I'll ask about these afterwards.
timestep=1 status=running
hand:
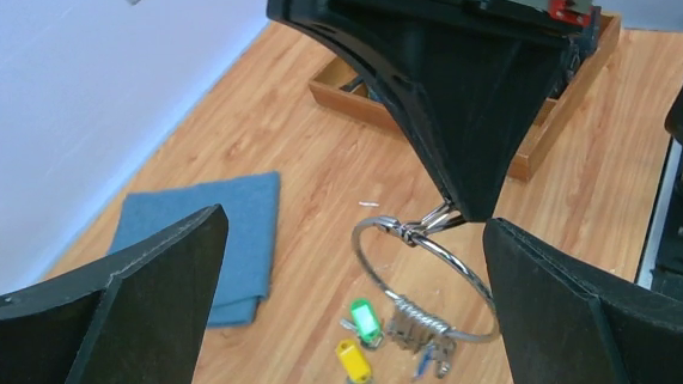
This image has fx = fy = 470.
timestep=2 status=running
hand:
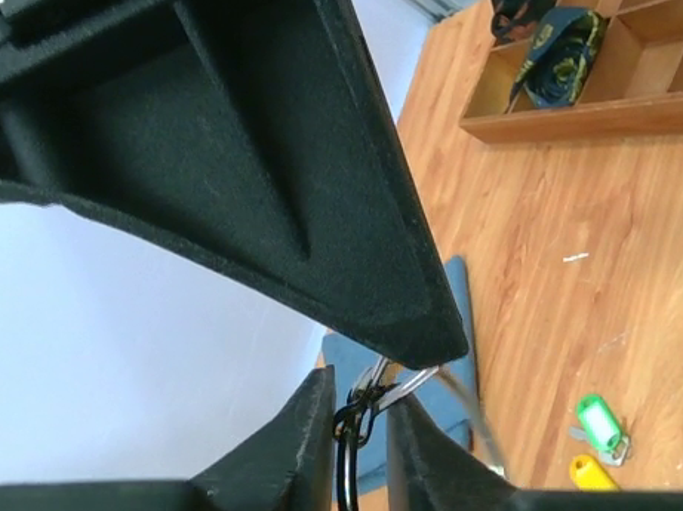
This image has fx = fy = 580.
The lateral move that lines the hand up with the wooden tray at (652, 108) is 20.9 cm right.
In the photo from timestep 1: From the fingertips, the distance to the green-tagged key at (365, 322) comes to 36.6 cm.
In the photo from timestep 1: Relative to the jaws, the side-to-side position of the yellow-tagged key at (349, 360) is 0.5 cm left.
